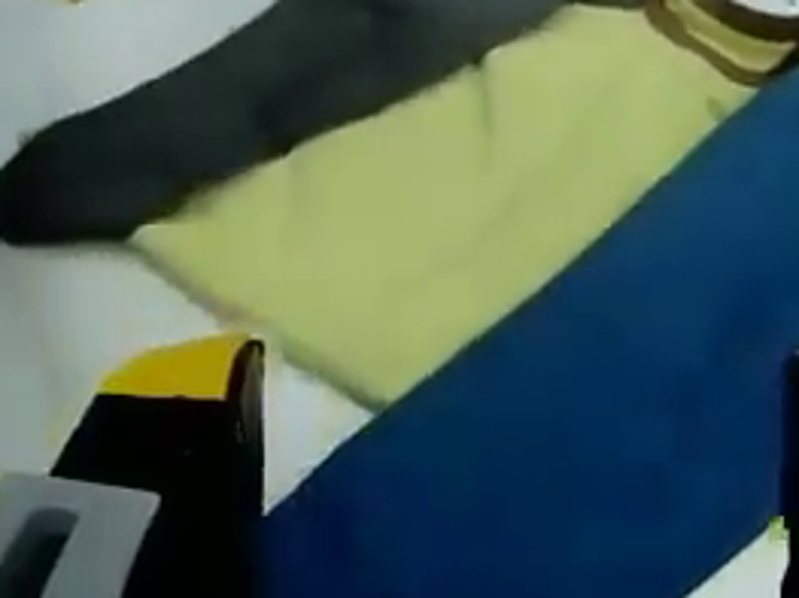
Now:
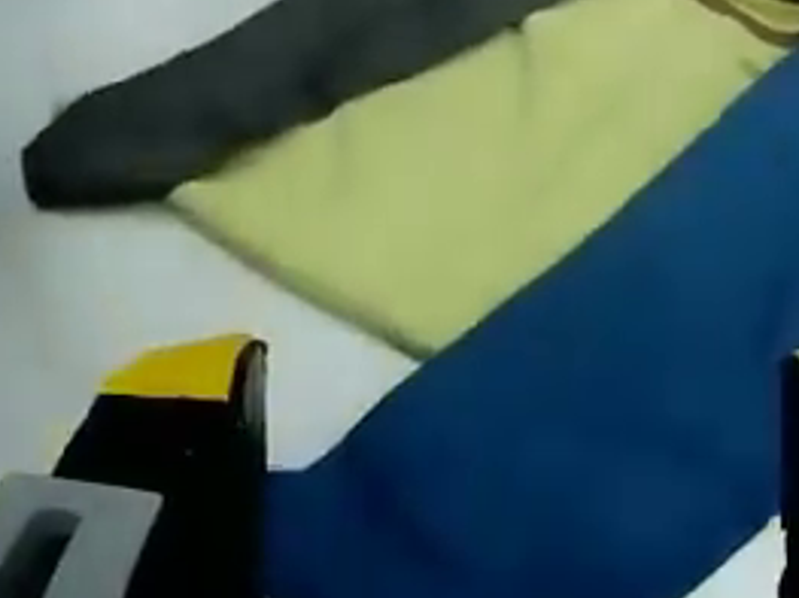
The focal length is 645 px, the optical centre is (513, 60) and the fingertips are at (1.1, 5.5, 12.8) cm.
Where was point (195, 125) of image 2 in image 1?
[158, 162]
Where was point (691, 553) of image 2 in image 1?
[647, 594]
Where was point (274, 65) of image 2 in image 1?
[237, 99]
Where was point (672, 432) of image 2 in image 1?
[629, 479]
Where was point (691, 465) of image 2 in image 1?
[650, 511]
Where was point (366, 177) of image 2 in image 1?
[324, 219]
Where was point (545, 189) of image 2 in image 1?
[502, 235]
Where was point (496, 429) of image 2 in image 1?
[453, 477]
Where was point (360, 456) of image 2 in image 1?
[319, 502]
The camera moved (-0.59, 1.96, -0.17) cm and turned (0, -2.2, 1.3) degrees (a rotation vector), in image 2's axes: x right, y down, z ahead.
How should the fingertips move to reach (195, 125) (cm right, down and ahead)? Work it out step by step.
Same point in image 1: (158, 162)
Lens distortion: too large to triangulate
Depth ≈ 25.8 cm
Right of the camera ≈ -14.0 cm
Down from the camera ≈ 2.9 cm
Offset = (right, down, depth) − fingertips = (-14.0, 2.9, 25.8) − (1.1, 5.5, 12.8) = (-15.1, -2.6, 13.0) cm
Would the fingertips close on that exact spot? no
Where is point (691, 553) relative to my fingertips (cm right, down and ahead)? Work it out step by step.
Same point in image 1: (647, 594)
Lens distortion: too large to triangulate
Depth ≈ 14.2 cm
Right of the camera ≈ 5.2 cm
Down from the camera ≈ 14.5 cm
Offset = (right, down, depth) − fingertips = (5.2, 14.5, 14.2) − (1.1, 5.5, 12.8) = (4.1, 9.0, 1.4) cm
Would the fingertips close on that exact spot? no
